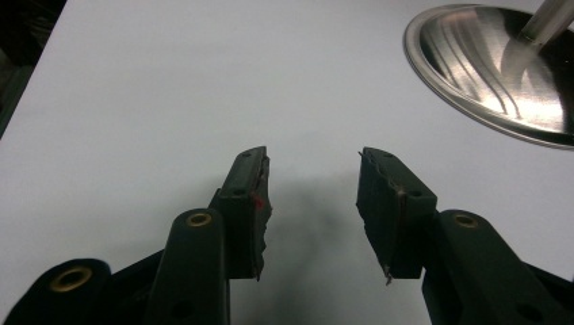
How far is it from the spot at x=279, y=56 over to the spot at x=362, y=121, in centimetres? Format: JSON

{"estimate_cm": 6.8}

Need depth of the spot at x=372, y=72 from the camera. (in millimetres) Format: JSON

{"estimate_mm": 179}

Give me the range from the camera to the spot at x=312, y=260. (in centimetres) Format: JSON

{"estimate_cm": 11.2}

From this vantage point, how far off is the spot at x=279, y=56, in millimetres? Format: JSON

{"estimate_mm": 182}

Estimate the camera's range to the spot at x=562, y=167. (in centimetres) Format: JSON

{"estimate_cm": 14.5}

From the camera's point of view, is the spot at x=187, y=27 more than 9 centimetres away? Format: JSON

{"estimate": true}

